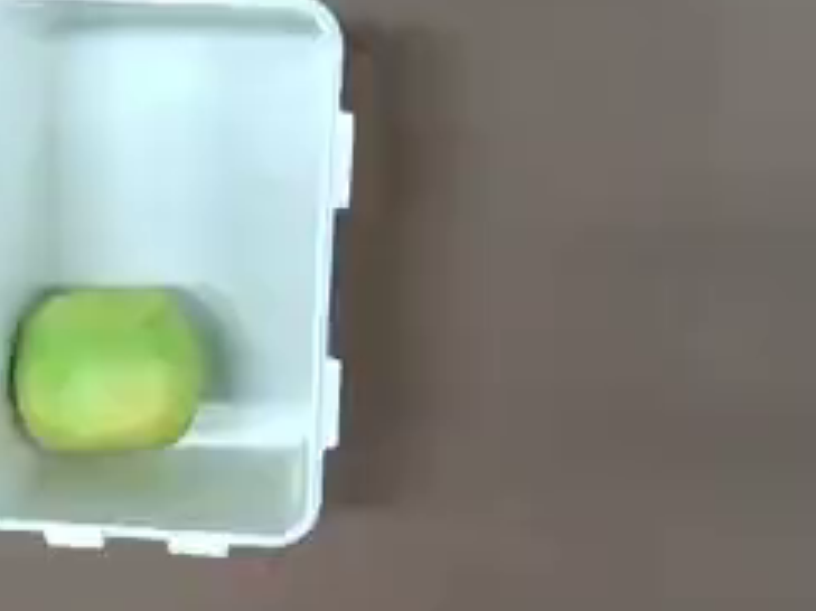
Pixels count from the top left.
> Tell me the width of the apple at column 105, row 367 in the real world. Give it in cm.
From the image, the width of the apple at column 105, row 367 is estimated at 7.9 cm.
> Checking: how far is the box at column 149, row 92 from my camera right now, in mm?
The camera is separated from the box at column 149, row 92 by 591 mm.
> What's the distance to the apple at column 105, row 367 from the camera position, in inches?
The camera sees the apple at column 105, row 367 at a depth of 21.2 in.
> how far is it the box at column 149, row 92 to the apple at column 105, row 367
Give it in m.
A straight line from the box at column 149, row 92 to the apple at column 105, row 367 would be 0.135 m long.
